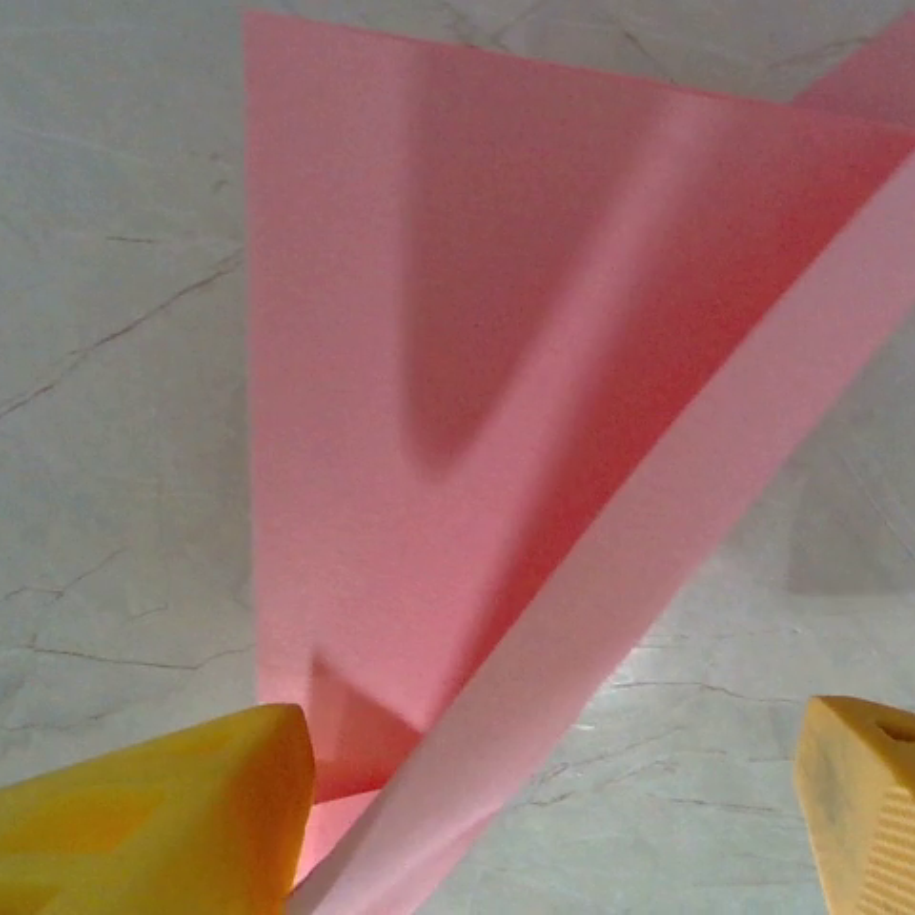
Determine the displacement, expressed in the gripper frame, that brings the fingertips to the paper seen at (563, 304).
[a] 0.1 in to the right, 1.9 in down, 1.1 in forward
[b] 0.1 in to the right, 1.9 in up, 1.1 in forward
b
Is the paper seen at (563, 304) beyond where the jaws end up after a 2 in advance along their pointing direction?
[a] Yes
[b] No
b
